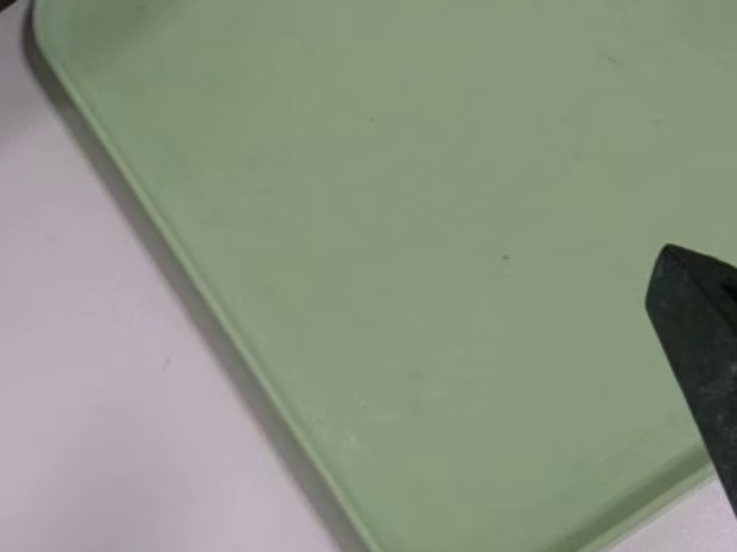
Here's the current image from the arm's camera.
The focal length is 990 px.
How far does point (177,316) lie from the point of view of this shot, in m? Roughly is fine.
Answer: Approximately 0.32 metres.
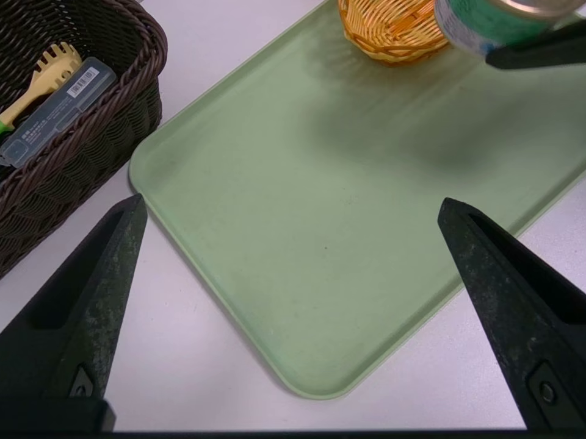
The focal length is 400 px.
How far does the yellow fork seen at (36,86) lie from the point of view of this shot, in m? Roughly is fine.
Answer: Approximately 0.36 metres.
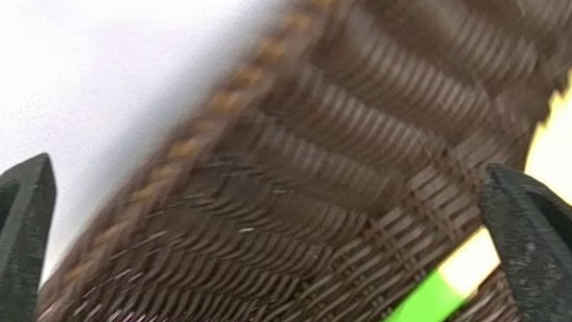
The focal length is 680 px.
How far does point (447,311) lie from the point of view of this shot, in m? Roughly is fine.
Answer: Approximately 0.23 metres.
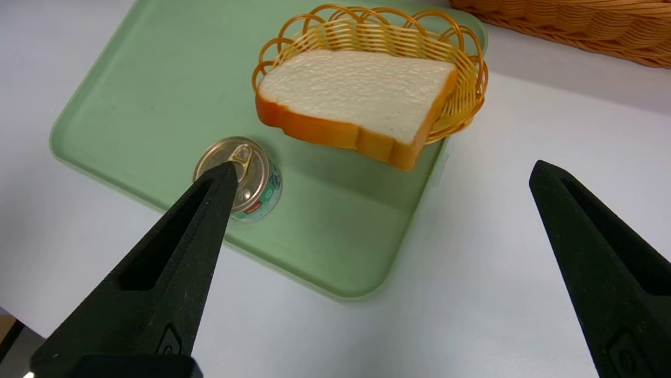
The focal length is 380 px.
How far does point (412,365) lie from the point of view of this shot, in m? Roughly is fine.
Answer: Approximately 0.27 metres.
